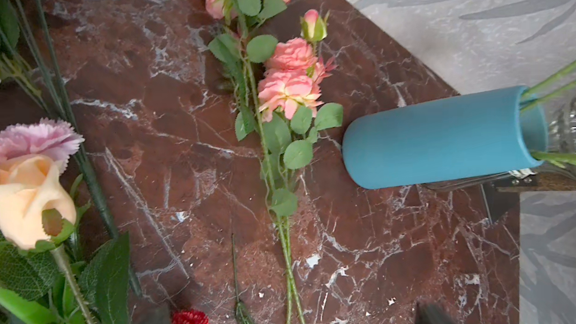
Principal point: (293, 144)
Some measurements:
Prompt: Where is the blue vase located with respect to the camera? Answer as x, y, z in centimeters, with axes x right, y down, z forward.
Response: (17.0, -1.0, 30.0)

